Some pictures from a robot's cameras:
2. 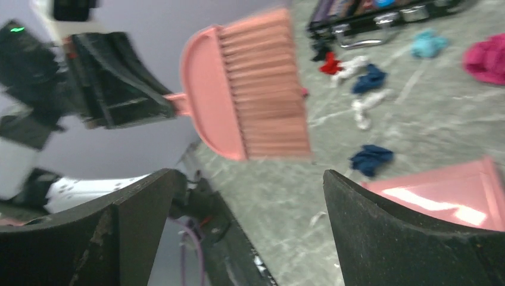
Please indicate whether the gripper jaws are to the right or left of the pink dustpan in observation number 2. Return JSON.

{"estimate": "left"}

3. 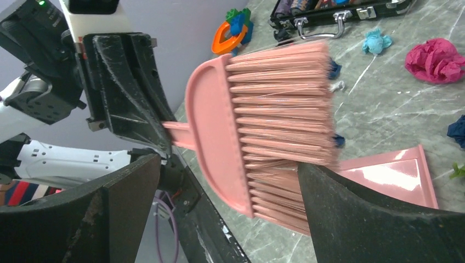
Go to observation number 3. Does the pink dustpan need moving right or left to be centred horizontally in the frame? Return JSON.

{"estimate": "left"}

